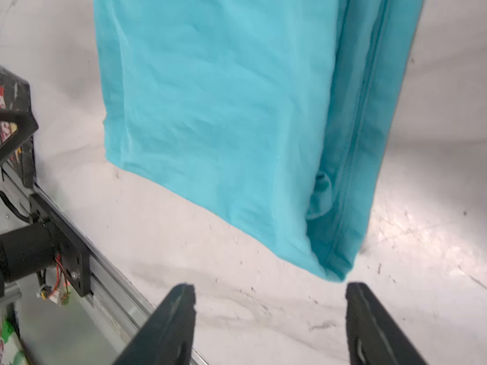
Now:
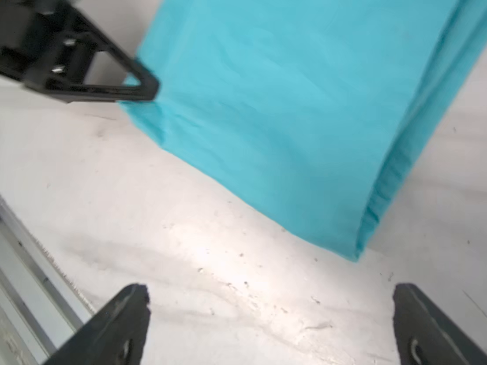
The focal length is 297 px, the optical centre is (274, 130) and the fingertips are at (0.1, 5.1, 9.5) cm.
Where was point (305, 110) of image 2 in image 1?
[252, 106]
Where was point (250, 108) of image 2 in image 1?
[202, 122]
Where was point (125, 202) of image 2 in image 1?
[151, 229]
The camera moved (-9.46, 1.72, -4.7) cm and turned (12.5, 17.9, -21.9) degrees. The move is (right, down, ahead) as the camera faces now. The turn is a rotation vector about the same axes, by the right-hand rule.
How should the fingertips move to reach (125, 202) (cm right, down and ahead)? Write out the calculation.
Same point in image 1: (151, 229)
Lens distortion: small
Without the rotation = (151, 229) rotated by (-12.5, -17.9, 21.9) degrees = (-55, 246)
Disparity in x = -55 − 125 = -180 px
Pixels from centre = -55 − 274 = -329 px
Depth = (focal length × move right − pixels from centre × move ahead) ÷ disparity = (297 × (-9.46) − (-329) × (-4.7)) ÷ (-180) = (-2809.62 − 1546.3) ÷ (-180) = -4355.92 ÷ (-180) = 24.2 cm
Right of the camera ≈ -12.1 cm
Down from the camera ≈ 5.5 cm
Offset = (right, down, depth) − fingertips = (-12.1, 5.5, 24.2) − (0.1, 5.1, 9.5) = (-12.2, 0.4, 14.7) cm
Between the fingers? no
